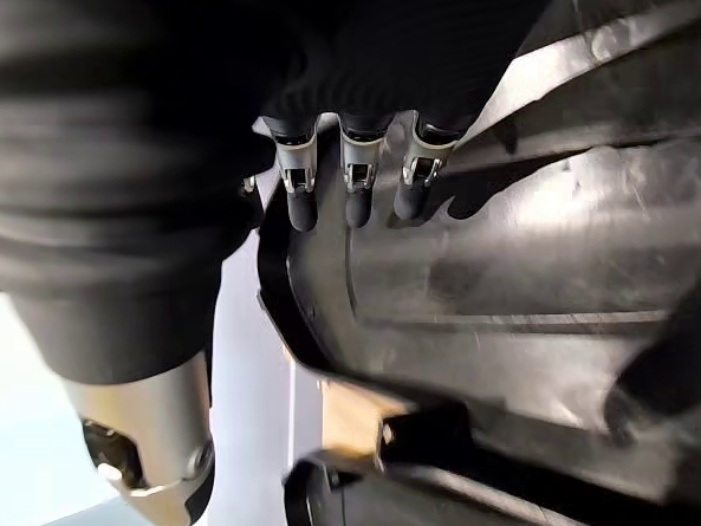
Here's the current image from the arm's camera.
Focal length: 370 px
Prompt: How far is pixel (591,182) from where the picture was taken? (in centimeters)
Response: 15.4 centimeters.

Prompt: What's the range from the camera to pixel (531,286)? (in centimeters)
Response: It's roughly 17.1 centimeters from the lens.

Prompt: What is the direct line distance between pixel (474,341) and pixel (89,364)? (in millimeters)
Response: 168 millimeters or so.

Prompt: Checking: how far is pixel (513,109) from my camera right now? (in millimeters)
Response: About 172 millimeters from the camera.

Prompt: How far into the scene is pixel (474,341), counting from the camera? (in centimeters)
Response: 18.9 centimeters, roughly.

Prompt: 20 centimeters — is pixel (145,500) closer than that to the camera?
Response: Yes

